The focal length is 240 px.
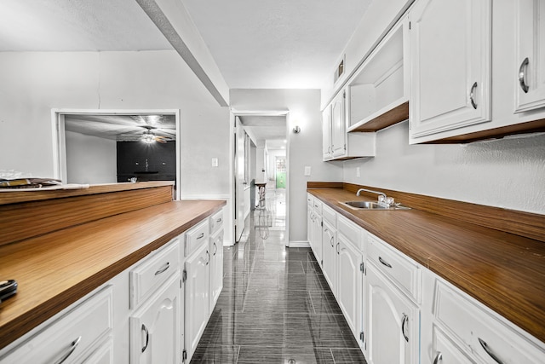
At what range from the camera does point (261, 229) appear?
477 cm

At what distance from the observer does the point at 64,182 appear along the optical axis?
131 inches

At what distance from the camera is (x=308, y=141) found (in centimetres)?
369

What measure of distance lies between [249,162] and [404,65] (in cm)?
473

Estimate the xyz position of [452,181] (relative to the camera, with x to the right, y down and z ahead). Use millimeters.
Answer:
(1043, -5, 1394)

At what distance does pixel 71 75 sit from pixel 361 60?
3891mm

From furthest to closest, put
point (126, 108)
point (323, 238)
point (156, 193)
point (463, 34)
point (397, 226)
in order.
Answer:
point (126, 108), point (323, 238), point (156, 193), point (397, 226), point (463, 34)

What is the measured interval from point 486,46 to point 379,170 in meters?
1.65

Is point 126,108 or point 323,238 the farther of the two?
point 126,108

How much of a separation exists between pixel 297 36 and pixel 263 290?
250 centimetres

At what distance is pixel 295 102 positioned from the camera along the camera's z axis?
3.70 metres

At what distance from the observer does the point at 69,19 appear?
260 centimetres

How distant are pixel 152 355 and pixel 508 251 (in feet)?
4.31

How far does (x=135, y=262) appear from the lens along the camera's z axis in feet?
2.60

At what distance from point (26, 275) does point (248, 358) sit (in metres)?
1.33

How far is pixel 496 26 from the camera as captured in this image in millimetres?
792

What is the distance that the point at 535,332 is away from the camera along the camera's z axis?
0.44 meters

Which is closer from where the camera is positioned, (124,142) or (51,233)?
(51,233)

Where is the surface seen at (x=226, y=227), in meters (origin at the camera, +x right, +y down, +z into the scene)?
(-0.71, 0.69, 3.68)

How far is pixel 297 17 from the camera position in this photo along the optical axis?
210 centimetres

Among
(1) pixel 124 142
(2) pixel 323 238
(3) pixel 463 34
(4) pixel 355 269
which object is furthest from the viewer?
(1) pixel 124 142

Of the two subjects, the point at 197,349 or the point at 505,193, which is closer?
the point at 505,193

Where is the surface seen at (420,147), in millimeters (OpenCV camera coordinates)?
(1046, -247, 1704)
